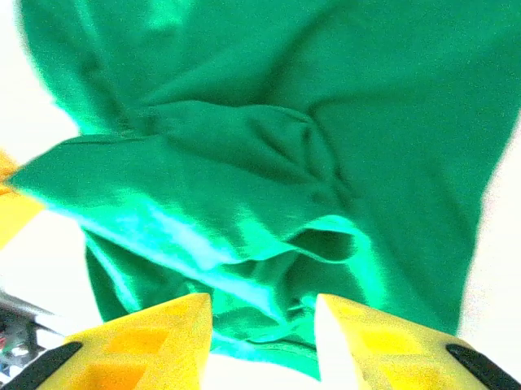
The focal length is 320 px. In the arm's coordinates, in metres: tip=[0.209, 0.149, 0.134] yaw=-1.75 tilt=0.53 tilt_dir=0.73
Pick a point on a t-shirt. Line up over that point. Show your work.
T-shirt: pixel (281, 152)
Going straight down, the gripper lands at: (328, 237)
Gap right in the picture: about -0.030 m
Gap up in the picture: about 0.044 m
Picture right, in the arm's axes = (cos(yaw), sin(yaw)) = (cos(-1.75), sin(-1.75)) = (-0.178, -0.984)
Picture up, in the arm's axes = (-sin(yaw), cos(yaw)) = (0.984, -0.178)
Move = gap right * picture right + gap up * picture up = -0.030 * (-0.178, -0.984) + 0.044 * (0.984, -0.178) = (0.049, 0.022) m
Goal = tip + move = (0.209, 0.149) + (0.049, 0.022) = (0.258, 0.171) m
Distance to move = sqrt(0.049^2 + 0.022^2) = 0.054 m
Already lined up (within 0.02 m)? 0.054 >= 0.02, so no
